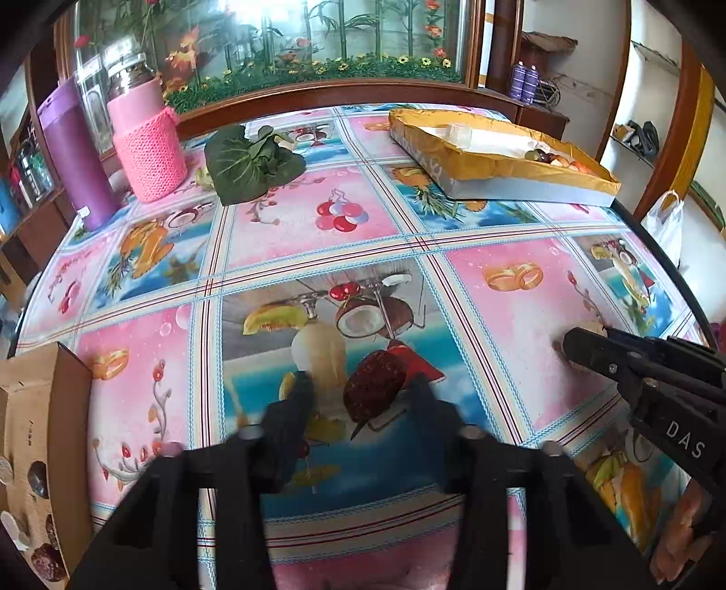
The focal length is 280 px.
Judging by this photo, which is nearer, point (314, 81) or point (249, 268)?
point (249, 268)

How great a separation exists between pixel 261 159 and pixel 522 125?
4.490 ft

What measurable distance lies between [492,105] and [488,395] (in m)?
1.43

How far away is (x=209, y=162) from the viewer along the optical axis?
0.671 ft

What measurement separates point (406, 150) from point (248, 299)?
10.25 inches

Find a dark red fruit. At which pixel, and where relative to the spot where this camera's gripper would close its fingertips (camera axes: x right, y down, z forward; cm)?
[375,390], offset (0.6, 0.1, -1.8)

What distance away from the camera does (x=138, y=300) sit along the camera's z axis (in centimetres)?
15.9

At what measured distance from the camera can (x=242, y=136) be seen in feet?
0.71

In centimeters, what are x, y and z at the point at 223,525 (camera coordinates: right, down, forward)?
(-2.9, 4.7, 4.0)

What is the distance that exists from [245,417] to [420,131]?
0.884 ft

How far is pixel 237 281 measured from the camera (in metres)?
0.17

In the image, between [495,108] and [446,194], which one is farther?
[495,108]

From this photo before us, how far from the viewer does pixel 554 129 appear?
1001 mm

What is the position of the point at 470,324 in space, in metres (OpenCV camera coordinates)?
(0.061, 0.011, 0.148)

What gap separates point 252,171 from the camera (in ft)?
0.74

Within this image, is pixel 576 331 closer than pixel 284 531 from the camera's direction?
No

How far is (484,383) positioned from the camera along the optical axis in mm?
128

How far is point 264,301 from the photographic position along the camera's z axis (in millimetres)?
158
